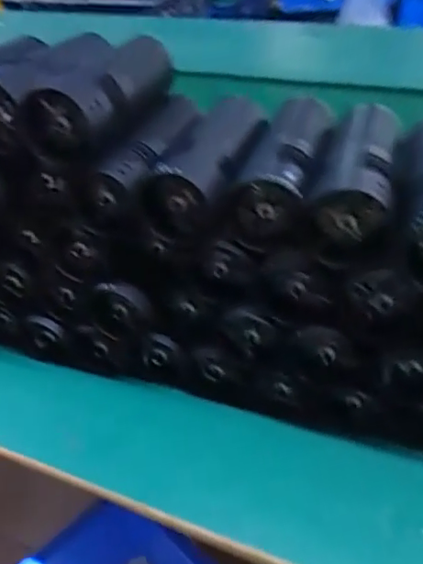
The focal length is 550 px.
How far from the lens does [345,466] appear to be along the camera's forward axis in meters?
0.420

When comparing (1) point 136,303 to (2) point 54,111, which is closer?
(2) point 54,111

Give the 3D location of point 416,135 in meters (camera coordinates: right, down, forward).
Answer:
(0.154, -0.110, 0.430)

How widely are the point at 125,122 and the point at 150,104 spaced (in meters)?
0.057

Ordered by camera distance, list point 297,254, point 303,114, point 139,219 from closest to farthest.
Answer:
point 297,254, point 139,219, point 303,114

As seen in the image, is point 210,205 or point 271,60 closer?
point 210,205

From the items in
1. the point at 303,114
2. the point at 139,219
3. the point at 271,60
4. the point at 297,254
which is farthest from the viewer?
the point at 271,60

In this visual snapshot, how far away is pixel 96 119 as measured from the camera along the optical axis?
402mm

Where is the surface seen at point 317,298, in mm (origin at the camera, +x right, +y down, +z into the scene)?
(75, 12, 392)

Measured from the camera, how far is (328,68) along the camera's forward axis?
1456mm

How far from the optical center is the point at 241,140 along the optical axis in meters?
0.456

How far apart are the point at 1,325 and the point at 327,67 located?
119.8 centimetres

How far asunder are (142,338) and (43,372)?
117 millimetres

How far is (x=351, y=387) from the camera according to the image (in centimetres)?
42.2

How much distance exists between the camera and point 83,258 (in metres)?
0.449

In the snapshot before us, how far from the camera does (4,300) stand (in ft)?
1.705

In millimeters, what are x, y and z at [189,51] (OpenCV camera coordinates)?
(-52, -529, 1310)

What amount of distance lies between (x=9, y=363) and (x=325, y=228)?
338mm

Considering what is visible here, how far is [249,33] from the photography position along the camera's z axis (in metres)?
1.351

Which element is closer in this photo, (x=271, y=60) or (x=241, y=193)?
(x=241, y=193)

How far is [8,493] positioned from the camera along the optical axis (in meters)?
1.220

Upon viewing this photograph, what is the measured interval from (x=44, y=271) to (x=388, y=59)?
4.209ft

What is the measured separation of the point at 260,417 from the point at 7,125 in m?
0.302
